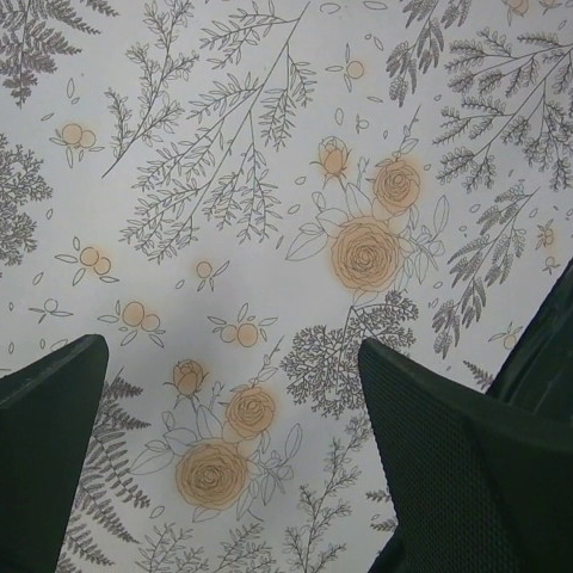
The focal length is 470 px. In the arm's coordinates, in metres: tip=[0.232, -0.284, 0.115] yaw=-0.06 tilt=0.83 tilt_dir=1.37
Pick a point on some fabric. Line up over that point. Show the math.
Fabric: pixel (235, 188)
Where the gripper would land: (202, 313)
Gap right in the image ≈ 0.017 m
Gap up in the image ≈ 0.065 m
Image right, in the arm's axes = (cos(yaw), sin(yaw)) = (cos(-0.06), sin(-0.06)) = (0.998, -0.060)
Image up, in the arm's axes = (-sin(yaw), cos(yaw)) = (0.060, 0.998)
Move = gap right · image right + gap up · image up = 0.017 · (0.998, -0.060) + 0.065 · (0.060, 0.998) = (0.021, 0.064) m
Goal = tip + move = (0.232, -0.284) + (0.021, 0.064) = (0.253, -0.220) m
Length of the move = √(0.021² + 0.064²) = 0.067 m
Lined up before the move (within 0.02 m)? 0.067 ≥ 0.02, so no
